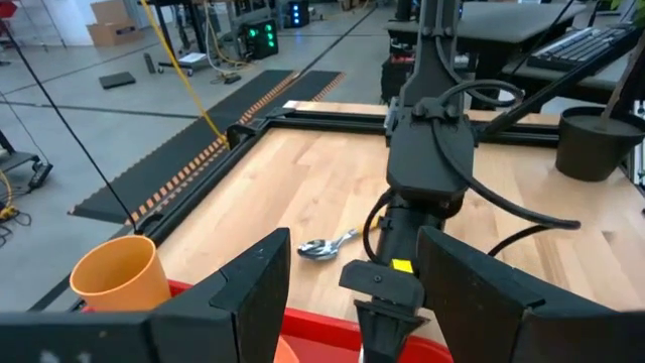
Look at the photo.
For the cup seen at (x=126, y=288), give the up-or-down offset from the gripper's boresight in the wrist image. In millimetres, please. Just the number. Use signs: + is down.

145

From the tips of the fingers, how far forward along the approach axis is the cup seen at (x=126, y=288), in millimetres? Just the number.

160

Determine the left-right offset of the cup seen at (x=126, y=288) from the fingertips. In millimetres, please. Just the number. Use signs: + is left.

202

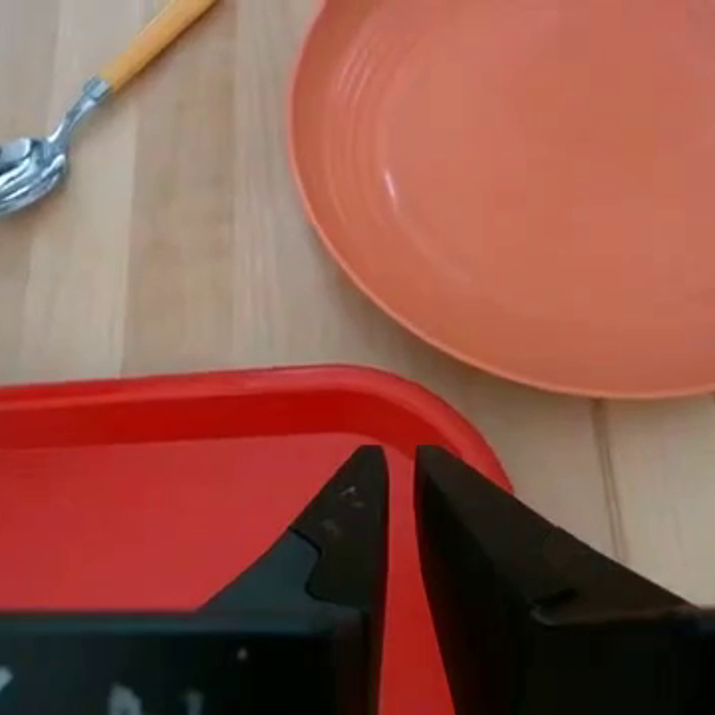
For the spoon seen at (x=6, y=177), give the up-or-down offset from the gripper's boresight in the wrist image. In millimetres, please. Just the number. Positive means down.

-36

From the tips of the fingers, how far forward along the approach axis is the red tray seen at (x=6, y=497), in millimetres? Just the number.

129

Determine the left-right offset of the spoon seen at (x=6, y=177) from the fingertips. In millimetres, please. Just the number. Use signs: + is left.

161

